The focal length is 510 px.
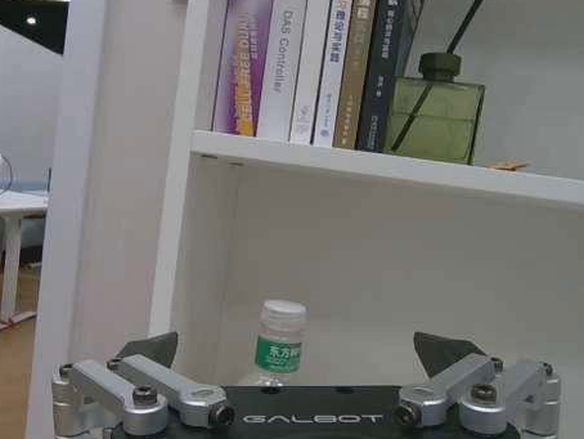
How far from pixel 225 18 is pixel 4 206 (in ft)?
9.059

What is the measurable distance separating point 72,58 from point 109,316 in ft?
1.152

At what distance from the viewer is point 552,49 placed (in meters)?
0.618

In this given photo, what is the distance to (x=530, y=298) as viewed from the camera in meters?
0.638

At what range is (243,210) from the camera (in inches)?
25.76

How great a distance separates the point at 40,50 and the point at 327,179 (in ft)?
16.465

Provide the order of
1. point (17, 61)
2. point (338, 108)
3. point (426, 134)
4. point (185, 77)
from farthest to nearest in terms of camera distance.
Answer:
point (17, 61) → point (426, 134) → point (338, 108) → point (185, 77)

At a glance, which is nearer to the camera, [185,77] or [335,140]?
[185,77]

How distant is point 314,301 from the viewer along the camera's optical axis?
2.149 ft

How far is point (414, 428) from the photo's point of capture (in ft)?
0.419

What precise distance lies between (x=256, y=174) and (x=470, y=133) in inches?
10.42

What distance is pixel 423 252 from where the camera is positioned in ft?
2.111

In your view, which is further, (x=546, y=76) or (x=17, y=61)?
(x=17, y=61)

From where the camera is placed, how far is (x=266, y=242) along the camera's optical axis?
65.5 cm

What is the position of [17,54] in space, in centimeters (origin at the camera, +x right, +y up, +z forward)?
(-252.9, 151.8, 453.5)

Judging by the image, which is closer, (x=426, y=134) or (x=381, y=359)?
(x=426, y=134)

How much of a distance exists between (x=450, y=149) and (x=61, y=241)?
0.512 metres

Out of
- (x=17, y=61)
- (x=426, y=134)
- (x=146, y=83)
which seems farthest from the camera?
(x=17, y=61)

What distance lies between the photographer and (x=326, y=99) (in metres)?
0.457

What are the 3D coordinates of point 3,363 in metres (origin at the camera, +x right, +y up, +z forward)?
(-1.400, -0.697, 2.368)

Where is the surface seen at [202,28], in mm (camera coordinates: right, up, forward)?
(-73, 155, 410)

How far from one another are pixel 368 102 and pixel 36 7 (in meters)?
5.615

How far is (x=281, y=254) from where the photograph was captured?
655 millimetres
